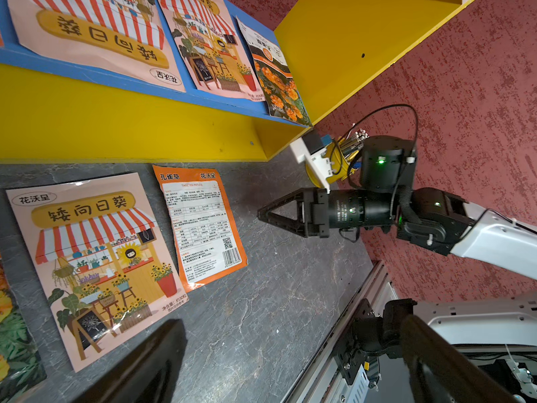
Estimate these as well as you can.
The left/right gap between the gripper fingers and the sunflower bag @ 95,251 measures 216 millimeters left.
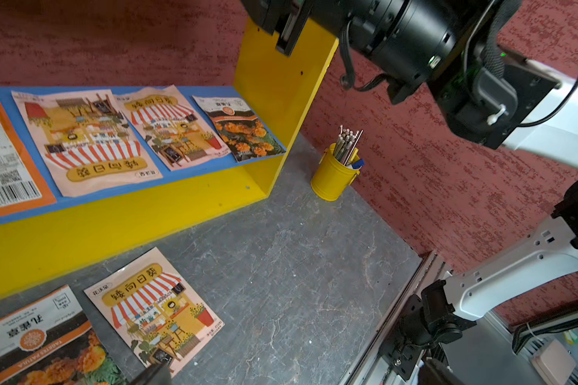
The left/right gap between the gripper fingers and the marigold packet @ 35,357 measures 313 millimeters left.
